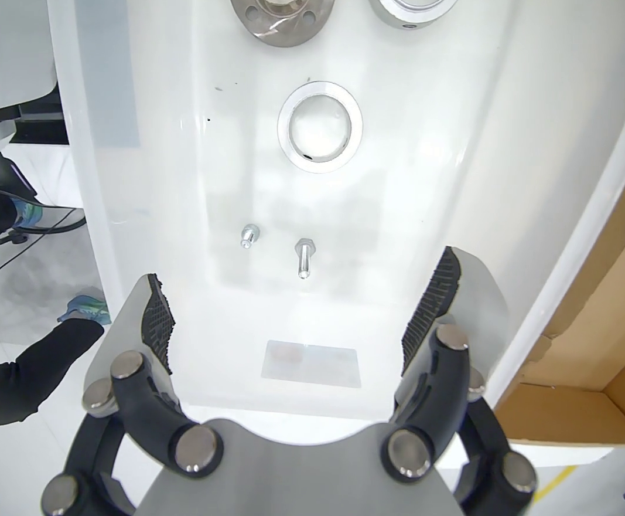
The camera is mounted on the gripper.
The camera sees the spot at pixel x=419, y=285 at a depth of 9.1 inches.
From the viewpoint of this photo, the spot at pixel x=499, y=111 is 6.7 inches away.
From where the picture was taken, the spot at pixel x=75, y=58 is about 3.2 inches away.
